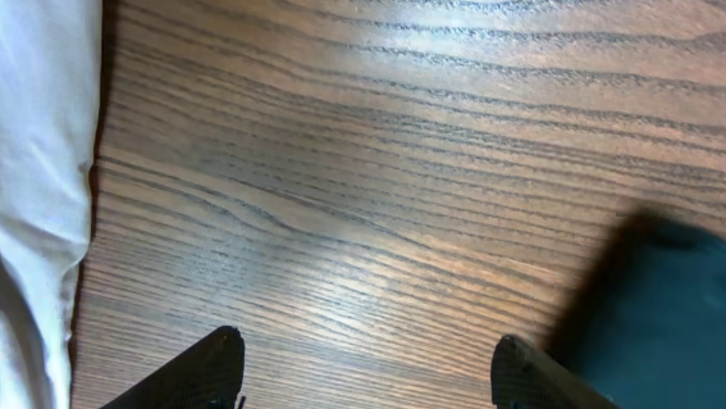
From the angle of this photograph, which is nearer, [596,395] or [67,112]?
[596,395]

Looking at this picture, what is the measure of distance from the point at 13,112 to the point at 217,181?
6.5 centimetres

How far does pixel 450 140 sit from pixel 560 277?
9.0 centimetres

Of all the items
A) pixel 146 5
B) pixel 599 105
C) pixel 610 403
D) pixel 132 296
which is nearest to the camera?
pixel 610 403

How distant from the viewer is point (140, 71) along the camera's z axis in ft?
0.478

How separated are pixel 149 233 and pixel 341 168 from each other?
3.31 inches

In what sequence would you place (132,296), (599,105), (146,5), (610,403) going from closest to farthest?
1. (610,403)
2. (146,5)
3. (599,105)
4. (132,296)

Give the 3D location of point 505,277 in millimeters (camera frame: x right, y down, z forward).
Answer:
(66, 34, 193)

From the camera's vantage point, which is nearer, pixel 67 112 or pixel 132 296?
pixel 67 112

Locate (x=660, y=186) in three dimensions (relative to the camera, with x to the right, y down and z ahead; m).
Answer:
(0.130, -0.008, 0.177)

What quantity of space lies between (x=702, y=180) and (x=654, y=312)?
0.210 ft

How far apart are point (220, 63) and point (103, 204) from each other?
75 mm

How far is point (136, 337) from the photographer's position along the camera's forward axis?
19.5 centimetres

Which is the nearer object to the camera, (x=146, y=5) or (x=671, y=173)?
(x=146, y=5)

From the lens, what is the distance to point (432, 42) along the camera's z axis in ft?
0.483

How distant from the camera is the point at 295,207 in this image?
17.1cm

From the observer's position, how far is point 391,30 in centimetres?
14.5

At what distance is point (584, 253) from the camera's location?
7.48 inches

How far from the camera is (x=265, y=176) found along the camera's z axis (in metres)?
0.165

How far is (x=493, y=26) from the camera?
0.479ft

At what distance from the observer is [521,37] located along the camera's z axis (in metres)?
0.148

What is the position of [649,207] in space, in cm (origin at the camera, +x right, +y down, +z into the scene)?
(12.8, 0.1, 18.2)

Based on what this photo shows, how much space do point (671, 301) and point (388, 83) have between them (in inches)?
6.52
